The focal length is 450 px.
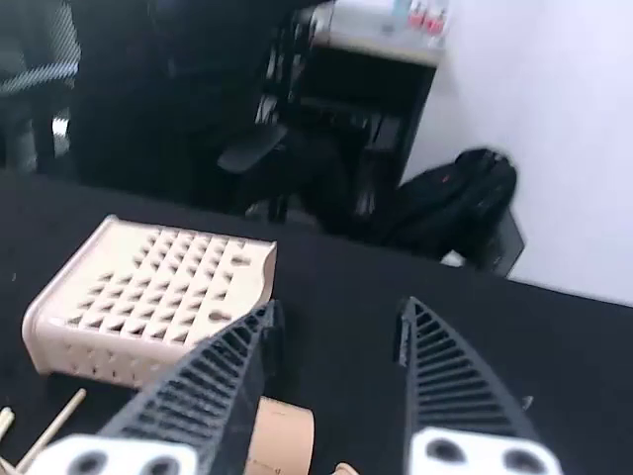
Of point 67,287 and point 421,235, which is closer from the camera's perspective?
point 67,287

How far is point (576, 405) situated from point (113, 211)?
1.616 ft

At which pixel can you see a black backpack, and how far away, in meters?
(465, 204), 1.108 meters

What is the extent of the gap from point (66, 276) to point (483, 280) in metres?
0.396

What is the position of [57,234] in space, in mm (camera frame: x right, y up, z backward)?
(-259, -3, -463)

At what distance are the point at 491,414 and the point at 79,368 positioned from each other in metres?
0.330

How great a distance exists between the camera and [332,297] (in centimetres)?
44.3

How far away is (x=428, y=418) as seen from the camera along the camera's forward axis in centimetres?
8.7

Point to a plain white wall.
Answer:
(554, 129)

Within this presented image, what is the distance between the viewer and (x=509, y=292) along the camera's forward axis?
474mm

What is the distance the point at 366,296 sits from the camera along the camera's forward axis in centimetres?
44.9

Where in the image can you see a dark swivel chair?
(261, 154)

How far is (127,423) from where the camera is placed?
0.085 metres

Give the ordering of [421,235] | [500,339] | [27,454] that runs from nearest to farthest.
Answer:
[27,454]
[500,339]
[421,235]

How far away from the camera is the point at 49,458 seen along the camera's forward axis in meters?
0.073

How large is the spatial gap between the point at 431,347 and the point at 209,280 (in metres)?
0.262

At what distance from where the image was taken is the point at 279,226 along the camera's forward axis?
0.511 m

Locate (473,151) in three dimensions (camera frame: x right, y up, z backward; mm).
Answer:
(426, 209, -1183)

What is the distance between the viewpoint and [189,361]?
102mm

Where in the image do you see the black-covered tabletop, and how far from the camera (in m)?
(554, 336), 0.436 m

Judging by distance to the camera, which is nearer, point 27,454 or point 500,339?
point 27,454

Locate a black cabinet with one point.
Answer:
(366,103)
